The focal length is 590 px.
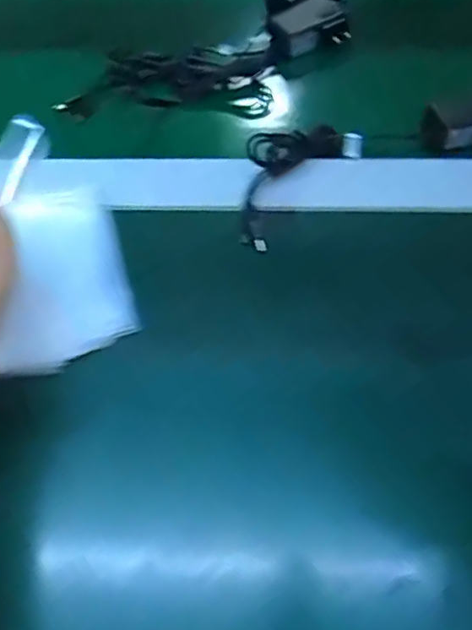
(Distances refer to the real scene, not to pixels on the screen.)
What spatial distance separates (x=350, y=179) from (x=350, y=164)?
1.3 cm

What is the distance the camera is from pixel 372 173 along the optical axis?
18.43 inches

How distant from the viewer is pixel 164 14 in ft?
3.213

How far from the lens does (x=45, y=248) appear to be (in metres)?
0.462

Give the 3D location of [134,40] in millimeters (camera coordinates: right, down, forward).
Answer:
(-184, -499, 1029)

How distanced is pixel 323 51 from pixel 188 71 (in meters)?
0.136

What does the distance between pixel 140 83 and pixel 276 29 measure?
0.467ft

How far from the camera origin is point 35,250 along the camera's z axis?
18.27 inches

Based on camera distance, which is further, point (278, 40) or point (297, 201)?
point (278, 40)

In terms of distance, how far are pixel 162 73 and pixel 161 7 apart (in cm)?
55.0

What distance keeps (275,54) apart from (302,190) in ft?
0.581

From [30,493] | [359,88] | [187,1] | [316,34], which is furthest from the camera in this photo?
[187,1]

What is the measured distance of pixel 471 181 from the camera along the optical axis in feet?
1.480

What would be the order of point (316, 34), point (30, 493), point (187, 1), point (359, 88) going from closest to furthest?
point (30, 493)
point (316, 34)
point (359, 88)
point (187, 1)

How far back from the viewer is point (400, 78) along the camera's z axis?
723mm

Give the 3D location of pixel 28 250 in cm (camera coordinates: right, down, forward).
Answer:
(-16.5, -5.2, 46.4)

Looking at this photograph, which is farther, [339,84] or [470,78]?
[339,84]

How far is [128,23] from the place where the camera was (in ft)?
3.334

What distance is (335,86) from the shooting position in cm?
78.2

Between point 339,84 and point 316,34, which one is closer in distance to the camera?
point 316,34

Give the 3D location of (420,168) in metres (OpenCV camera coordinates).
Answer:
(0.147, -0.117, 0.463)

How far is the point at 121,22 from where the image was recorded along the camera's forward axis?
1.019 m

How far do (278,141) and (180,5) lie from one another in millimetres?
652
